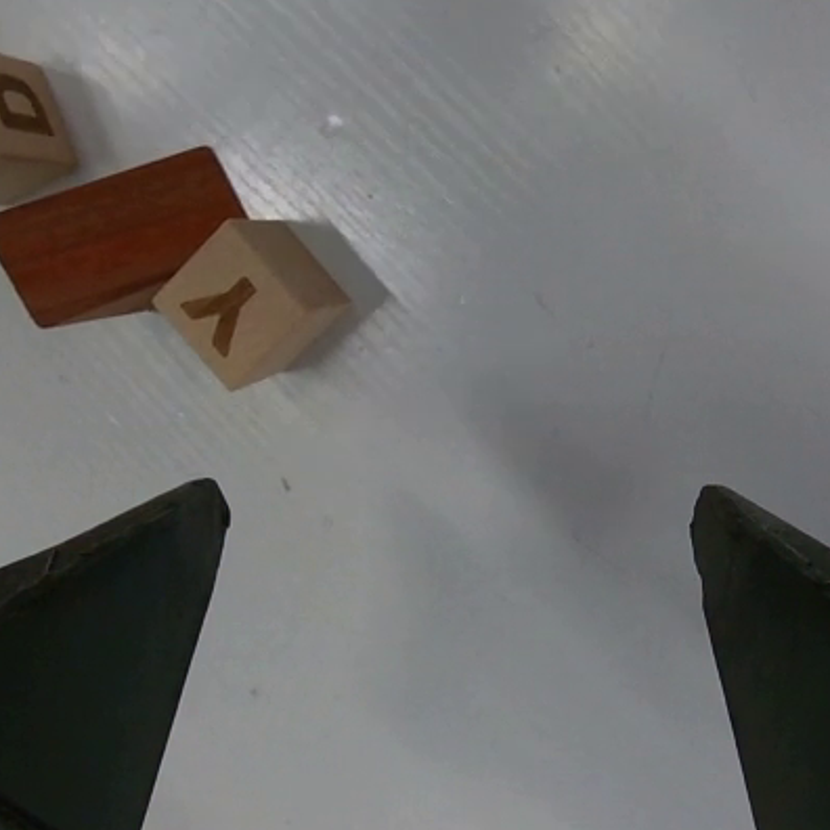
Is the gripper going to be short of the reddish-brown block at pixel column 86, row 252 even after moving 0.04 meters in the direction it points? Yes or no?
Yes
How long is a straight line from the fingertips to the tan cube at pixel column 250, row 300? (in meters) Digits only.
0.080
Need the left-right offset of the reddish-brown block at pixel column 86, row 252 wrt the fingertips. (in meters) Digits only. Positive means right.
-0.093
